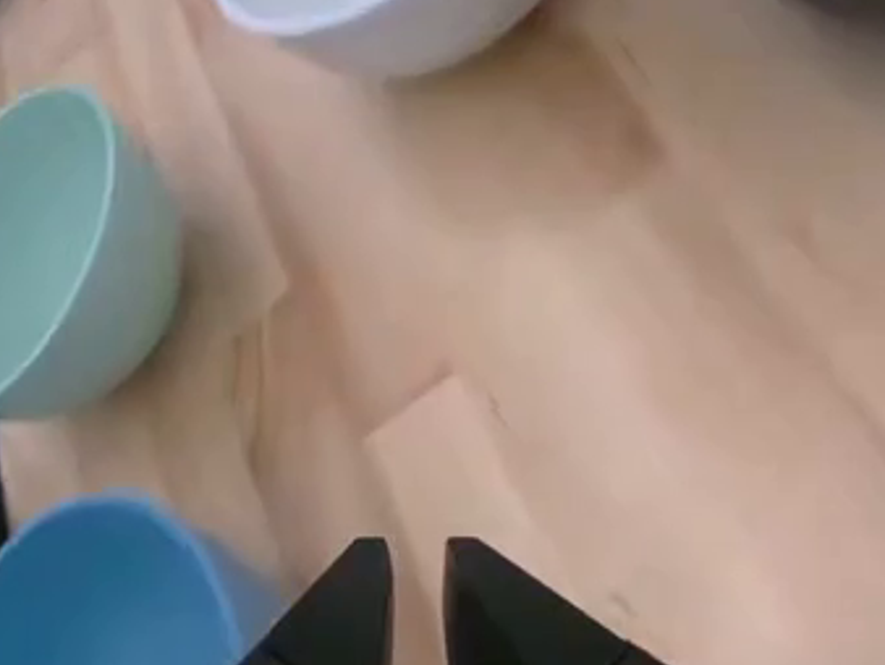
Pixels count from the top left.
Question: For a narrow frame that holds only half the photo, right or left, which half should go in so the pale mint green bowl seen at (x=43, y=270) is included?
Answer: Left.

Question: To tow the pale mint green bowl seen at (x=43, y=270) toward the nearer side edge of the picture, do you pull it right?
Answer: No.

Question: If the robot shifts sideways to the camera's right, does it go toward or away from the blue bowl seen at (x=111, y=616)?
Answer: Away from.

